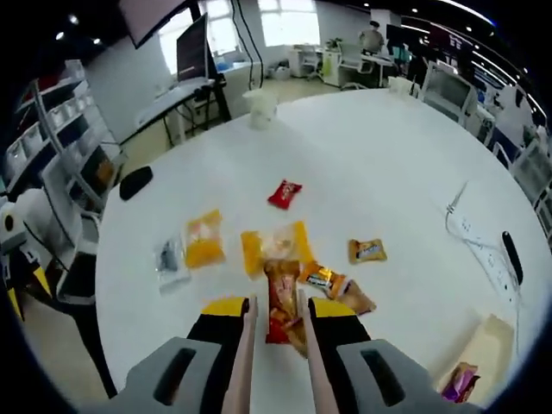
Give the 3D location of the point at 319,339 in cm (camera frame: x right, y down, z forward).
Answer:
(1.8, 5.6, 6.6)

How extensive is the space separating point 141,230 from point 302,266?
347mm

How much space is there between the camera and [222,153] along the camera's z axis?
1.505 ft

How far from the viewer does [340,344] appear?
2.37 inches

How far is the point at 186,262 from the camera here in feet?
0.796

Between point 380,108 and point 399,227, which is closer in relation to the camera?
point 399,227

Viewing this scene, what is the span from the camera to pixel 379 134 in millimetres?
422

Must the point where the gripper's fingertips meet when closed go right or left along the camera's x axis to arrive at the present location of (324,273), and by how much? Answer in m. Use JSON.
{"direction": "right", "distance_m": 0.044}

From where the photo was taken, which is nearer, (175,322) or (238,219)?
(175,322)

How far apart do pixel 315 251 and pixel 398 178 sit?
0.755 feet

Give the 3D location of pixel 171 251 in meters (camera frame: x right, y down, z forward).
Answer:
(-0.183, 0.064, 0.269)

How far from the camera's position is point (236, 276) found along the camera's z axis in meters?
0.229

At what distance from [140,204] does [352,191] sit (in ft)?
1.640

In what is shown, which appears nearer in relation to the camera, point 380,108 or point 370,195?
point 370,195

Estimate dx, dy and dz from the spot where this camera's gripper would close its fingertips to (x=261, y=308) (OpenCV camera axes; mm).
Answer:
(-32, 57, 69)

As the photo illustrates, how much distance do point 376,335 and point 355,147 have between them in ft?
1.270

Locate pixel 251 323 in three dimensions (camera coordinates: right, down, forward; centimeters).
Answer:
(-1.3, 5.0, 7.3)

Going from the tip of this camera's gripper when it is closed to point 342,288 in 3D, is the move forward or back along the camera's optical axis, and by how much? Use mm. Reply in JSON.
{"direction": "forward", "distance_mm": 67}

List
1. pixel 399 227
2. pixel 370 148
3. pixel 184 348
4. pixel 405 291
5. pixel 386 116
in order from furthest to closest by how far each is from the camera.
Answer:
pixel 386 116
pixel 370 148
pixel 399 227
pixel 405 291
pixel 184 348

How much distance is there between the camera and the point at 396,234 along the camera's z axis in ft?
0.754

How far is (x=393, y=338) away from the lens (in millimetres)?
142

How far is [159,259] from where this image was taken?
0.863 ft

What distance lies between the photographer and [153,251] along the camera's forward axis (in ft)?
0.907

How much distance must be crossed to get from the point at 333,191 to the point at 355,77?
11.960 feet

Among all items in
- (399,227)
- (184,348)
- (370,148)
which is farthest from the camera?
(370,148)

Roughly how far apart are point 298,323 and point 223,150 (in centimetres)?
46.5

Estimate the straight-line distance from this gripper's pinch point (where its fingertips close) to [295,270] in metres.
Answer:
0.014
